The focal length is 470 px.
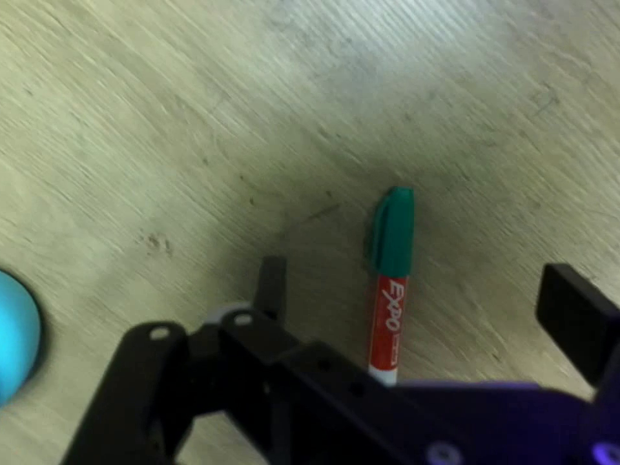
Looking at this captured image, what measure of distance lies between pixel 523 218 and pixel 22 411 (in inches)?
14.54

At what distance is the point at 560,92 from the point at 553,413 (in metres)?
0.209

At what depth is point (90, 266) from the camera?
0.306 metres

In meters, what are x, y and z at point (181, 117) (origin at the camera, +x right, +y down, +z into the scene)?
(-0.073, -0.065, 0.269)

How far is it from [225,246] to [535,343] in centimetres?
20.4

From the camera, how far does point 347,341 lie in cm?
30.7

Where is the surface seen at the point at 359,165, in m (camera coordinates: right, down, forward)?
(0.028, -0.038, 0.269)

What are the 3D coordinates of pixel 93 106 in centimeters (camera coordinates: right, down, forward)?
(-12.4, -7.2, 27.2)

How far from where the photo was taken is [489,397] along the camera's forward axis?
92mm

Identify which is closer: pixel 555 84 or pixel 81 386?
pixel 555 84

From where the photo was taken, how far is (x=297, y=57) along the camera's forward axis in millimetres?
253

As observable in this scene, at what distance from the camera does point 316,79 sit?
0.838ft

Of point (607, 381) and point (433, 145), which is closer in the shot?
point (607, 381)

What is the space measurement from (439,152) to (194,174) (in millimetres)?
141

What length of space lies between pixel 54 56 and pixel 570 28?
0.898 feet

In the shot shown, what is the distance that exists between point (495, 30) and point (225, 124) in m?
0.151

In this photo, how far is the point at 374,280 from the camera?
0.291 meters

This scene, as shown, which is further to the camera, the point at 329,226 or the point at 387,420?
the point at 329,226

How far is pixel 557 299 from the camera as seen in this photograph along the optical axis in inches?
5.80

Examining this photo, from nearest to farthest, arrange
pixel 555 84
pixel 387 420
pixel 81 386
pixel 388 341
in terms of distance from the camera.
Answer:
pixel 387 420 → pixel 555 84 → pixel 388 341 → pixel 81 386

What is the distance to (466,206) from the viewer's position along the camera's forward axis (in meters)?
0.271

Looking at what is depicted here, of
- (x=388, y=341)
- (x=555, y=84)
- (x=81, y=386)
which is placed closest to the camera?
(x=555, y=84)

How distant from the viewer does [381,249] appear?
270 millimetres
